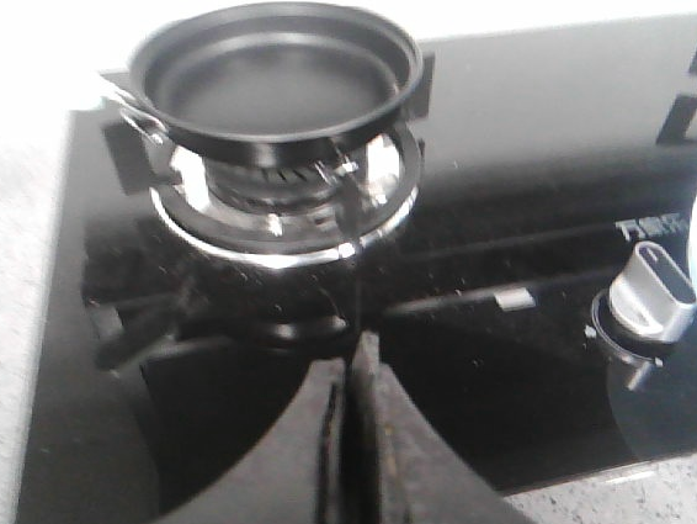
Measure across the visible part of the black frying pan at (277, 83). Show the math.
Physical size ≈ 15.2 cm
Opposite edges: (132, 85), (416, 85)
Size in the image = 416 − 132 = 284 px
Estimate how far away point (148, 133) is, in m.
0.348
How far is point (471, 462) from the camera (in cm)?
27.2
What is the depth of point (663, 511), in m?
0.259
